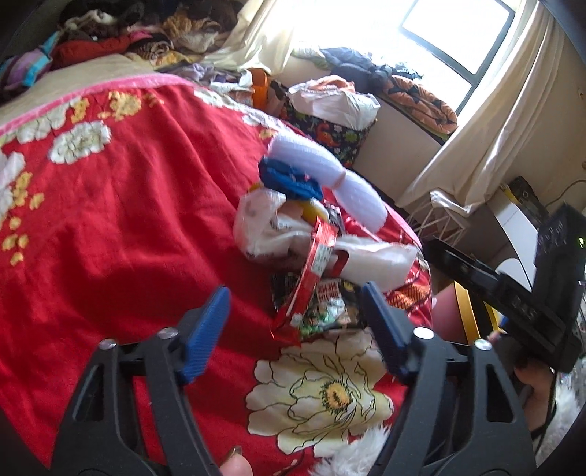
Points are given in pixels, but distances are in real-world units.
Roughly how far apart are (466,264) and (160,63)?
5.307 ft

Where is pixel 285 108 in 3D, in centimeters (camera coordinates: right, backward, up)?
(-3.9, -112.6, 70.1)

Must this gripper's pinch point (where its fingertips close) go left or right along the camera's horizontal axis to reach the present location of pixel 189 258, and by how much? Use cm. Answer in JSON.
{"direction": "left", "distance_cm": 7.2}

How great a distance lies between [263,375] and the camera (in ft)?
0.42

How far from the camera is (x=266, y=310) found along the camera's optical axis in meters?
0.15

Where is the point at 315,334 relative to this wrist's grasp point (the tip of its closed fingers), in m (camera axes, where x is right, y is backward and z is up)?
(0.017, -0.020, -0.038)

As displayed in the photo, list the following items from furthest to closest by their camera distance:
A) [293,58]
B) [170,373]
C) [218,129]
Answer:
[293,58], [218,129], [170,373]

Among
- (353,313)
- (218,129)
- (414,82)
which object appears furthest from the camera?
(414,82)

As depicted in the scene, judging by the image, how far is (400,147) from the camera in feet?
4.25

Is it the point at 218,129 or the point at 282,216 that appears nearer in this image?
the point at 282,216

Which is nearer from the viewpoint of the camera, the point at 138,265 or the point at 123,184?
the point at 138,265

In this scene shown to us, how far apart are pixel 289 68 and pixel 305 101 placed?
686 millimetres

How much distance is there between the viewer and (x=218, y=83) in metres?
0.96

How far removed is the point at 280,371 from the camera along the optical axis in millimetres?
135

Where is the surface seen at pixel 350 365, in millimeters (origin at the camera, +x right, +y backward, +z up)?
(49, -163, -112)

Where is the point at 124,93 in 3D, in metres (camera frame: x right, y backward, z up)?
(-0.319, -0.275, 0.267)

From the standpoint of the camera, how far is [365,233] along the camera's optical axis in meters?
0.27

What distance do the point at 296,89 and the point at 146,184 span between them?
3.598ft

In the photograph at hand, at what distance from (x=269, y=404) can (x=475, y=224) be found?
1.64 m

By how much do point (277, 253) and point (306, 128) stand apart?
1.09 meters

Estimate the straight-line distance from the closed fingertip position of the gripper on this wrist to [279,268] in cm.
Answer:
4.3

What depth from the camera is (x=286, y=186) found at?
0.627ft

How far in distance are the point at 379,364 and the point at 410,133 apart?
146.8 cm

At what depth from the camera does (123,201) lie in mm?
164

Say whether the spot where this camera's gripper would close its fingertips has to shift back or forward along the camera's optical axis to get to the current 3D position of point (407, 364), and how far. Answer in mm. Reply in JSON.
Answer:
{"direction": "back", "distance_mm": 73}

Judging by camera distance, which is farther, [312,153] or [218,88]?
[218,88]

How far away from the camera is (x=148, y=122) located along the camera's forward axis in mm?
263
